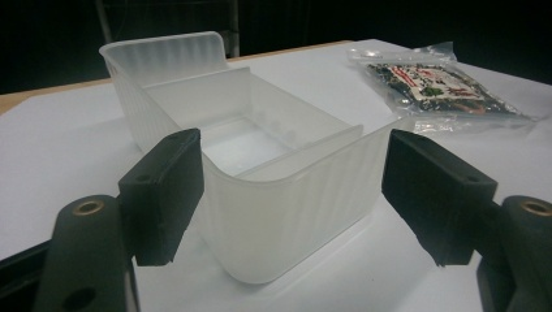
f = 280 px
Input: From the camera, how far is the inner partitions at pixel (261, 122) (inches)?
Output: Roughly 12.6 in.
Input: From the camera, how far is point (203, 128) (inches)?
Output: Roughly 12.2 in.
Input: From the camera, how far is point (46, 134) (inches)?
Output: Roughly 11.5 in.
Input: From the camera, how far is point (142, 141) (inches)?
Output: Roughly 9.6 in.
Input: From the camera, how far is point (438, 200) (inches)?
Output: Roughly 3.1 in.
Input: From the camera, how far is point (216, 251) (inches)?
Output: Roughly 6.7 in.
